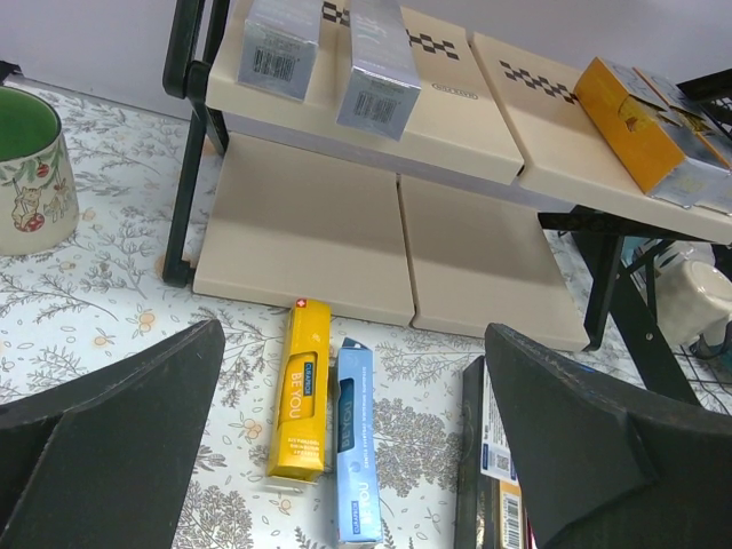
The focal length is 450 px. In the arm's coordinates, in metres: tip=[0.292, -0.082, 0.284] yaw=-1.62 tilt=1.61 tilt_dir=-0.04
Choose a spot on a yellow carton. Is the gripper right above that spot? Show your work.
Yellow carton: pixel (299, 437)
Going straight down, the gripper lands at: (236, 522)
Offset right in the image ≈ 0.034 m
Offset up in the image ≈ 0.057 m
Image right, in the arm's axes = (cos(yaw), sin(yaw)) = (cos(-1.62), sin(-1.62)) = (-0.049, -0.999)
Image up, in the arm's axes = (-sin(yaw), cos(yaw)) = (0.999, -0.049)
Move = offset right × image right + offset up × image up = 0.034 × (-0.049, -0.999) + 0.057 × (0.999, -0.049) = (0.055, -0.037) m
Target = tip + move = (0.292, -0.082) + (0.055, -0.037) = (0.347, -0.119) m
Length of the move = √(0.055² + (-0.037)²) = 0.066 m
Lined up (within 0.02 m)? 0.066 ≥ 0.02, so no
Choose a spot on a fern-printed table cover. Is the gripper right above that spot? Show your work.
Fern-printed table cover: pixel (97, 297)
Going straight down, the gripper lands at: (236, 522)
Offset right in the image ≈ -0.158 m
Offset up in the image ≈ 0.171 m
Image right, in the arm's axes = (cos(yaw), sin(yaw)) = (cos(-1.62), sin(-1.62)) = (-0.049, -0.999)
Image up, in the arm's axes = (-sin(yaw), cos(yaw)) = (0.999, -0.049)
Move = offset right × image right + offset up × image up = -0.158 × (-0.049, -0.999) + 0.171 × (0.999, -0.049) = (0.179, 0.149) m
Target = tip + move = (0.292, -0.082) + (0.179, 0.149) = (0.471, 0.067) m
Length of the move = √(0.179² + 0.149²) = 0.233 m
Lined up (within 0.02 m)? 0.233 ≥ 0.02, so no
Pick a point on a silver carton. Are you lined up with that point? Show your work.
Silver carton: pixel (280, 28)
Going straight down, the gripper lands at: (236, 522)
Offset right in the image ≈ -0.050 m (as if seen from straight overhead; perspective puts the point's pixel right of the landing spot)
Offset up in the image ≈ 0.189 m
Image right, in the arm's axes = (cos(yaw), sin(yaw)) = (cos(-1.62), sin(-1.62)) = (-0.049, -0.999)
Image up, in the arm's axes = (-sin(yaw), cos(yaw)) = (0.999, -0.049)
Move = offset right × image right + offset up × image up = -0.050 × (-0.049, -0.999) + 0.189 × (0.999, -0.049) = (0.191, 0.041) m
Target = tip + move = (0.292, -0.082) + (0.191, 0.041) = (0.483, -0.041) m
Length of the move = √(0.191² + 0.041²) = 0.195 m
Lined up (within 0.02 m)? 0.195 ≥ 0.02, so no
